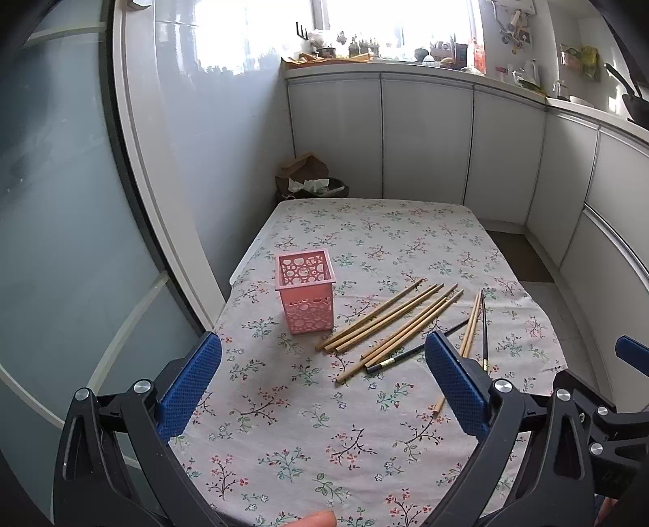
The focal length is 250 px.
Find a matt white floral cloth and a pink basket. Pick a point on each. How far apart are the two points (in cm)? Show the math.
Matt white floral cloth: at (276, 445), depth: about 23.5 cm
Pink basket: at (300, 286), depth: about 31.0 cm
Difference in the image plane: about 18.7 cm
Depth difference = 31.0 - 23.5 = 7.5 cm
Straight-line distance = sqrt(difference in the image plane^2 + depth difference^2) = sqrt(18.7^2 + 7.5^2) = 20.1 cm
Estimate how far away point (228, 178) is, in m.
0.619
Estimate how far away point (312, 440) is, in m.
0.240
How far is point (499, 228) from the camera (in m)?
1.068
